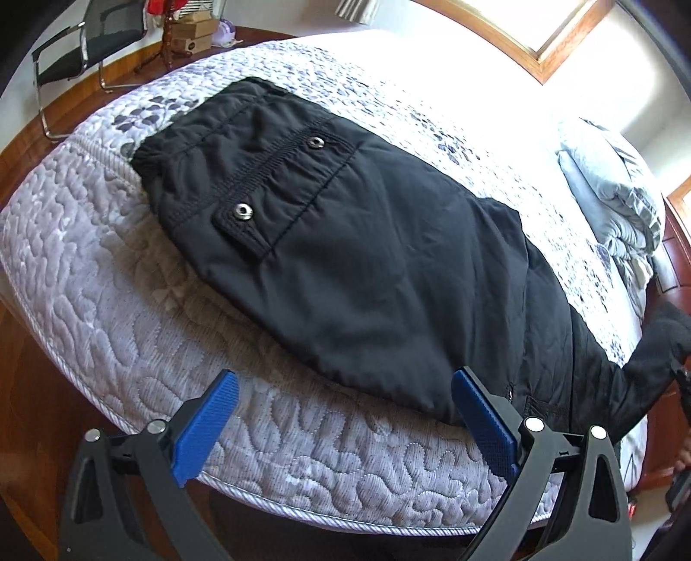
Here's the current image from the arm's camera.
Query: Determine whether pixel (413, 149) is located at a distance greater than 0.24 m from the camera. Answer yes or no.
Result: Yes.
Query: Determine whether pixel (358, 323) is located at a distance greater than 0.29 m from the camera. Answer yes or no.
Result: No.
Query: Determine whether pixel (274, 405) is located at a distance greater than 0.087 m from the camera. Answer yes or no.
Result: Yes.
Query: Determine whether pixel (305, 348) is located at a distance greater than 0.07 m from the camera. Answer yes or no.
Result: Yes.
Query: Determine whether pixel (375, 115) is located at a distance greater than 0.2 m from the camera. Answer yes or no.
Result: Yes.
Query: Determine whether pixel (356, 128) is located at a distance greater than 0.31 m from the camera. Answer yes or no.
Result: No.
